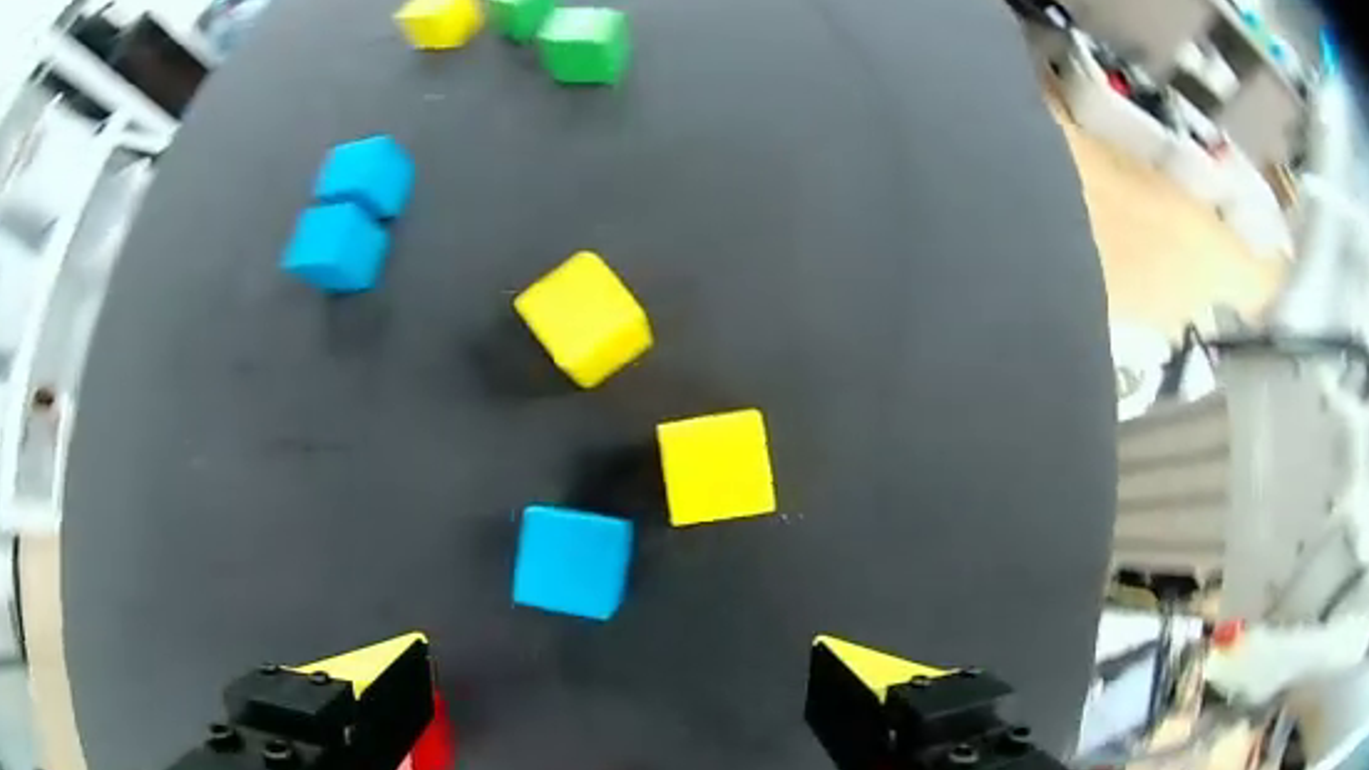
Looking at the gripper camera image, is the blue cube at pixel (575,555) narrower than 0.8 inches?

no

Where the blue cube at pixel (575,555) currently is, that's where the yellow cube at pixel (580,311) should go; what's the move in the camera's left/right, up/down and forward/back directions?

left by 0.0 inches / down by 2.9 inches / back by 0.3 inches

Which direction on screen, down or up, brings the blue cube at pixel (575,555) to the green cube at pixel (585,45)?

up

